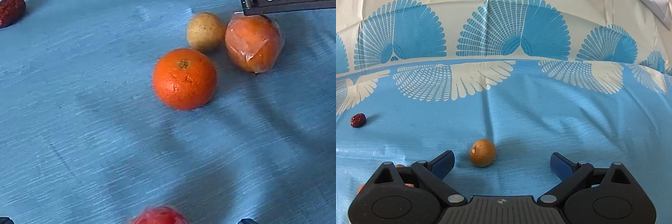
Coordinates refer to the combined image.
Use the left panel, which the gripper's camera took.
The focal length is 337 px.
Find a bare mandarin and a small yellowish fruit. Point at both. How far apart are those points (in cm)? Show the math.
Bare mandarin: at (184, 78), depth ≈ 18.4 cm
Small yellowish fruit: at (204, 31), depth ≈ 20.5 cm
Gap in the image plane ≈ 4.0 cm
Depth gap = 20.5 - 18.4 = 2.1 cm
Straight-line distance = sqrt(gap in the image plane^2 + depth gap^2) = sqrt(4.0^2 + 2.1^2) = 4.5 cm
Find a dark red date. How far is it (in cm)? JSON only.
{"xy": [7, 11], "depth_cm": 24.1}
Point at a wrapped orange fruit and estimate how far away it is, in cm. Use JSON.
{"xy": [253, 42], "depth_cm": 18.8}
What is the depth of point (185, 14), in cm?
23.3
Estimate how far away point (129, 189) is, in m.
0.180
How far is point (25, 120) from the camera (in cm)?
20.7
